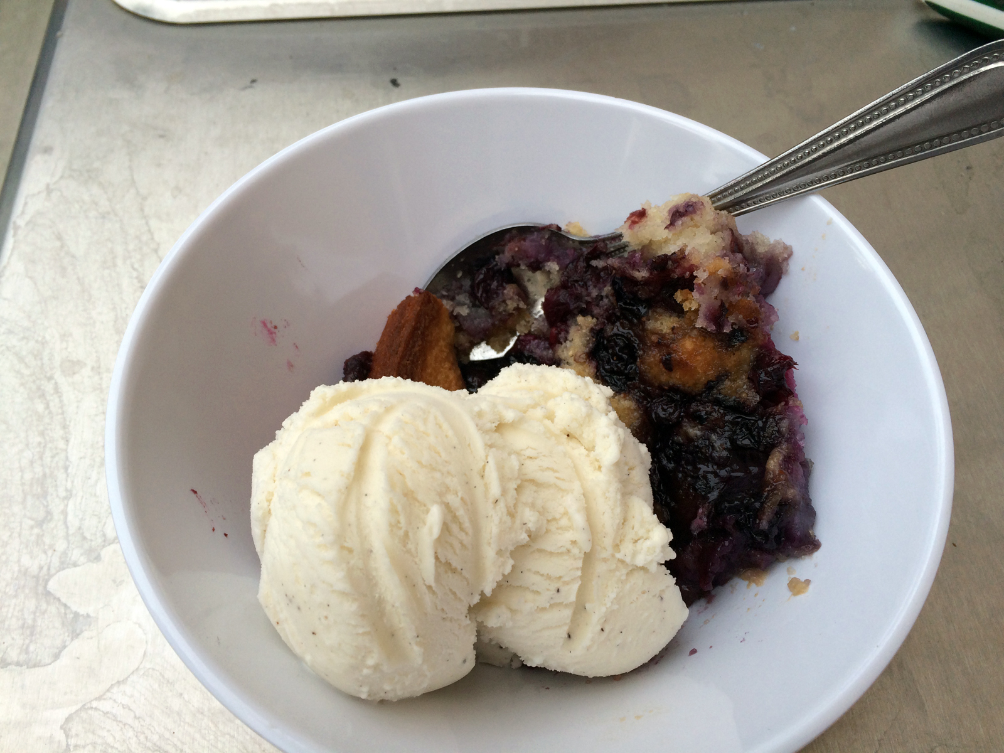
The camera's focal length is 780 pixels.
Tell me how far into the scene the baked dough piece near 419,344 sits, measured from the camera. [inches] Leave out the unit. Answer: 6.7
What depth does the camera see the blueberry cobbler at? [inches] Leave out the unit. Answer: 6.3
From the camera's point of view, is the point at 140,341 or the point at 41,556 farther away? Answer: point at 41,556
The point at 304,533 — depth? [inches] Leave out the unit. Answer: 4.8
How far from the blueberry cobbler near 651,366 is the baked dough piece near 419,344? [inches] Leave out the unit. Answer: 2.0
